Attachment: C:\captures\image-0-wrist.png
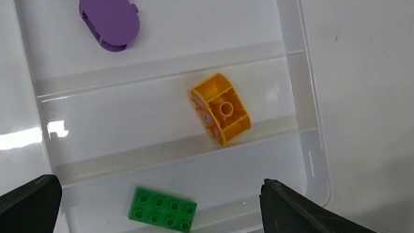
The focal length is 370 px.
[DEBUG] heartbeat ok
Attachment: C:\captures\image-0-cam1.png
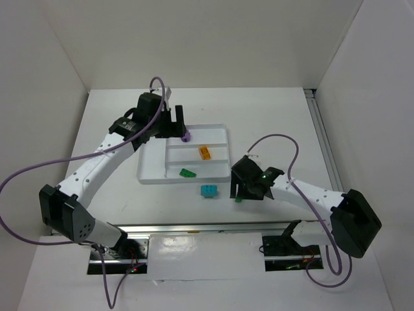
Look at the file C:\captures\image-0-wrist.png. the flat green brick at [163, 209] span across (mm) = 34
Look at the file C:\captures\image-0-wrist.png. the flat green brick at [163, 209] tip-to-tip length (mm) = 65
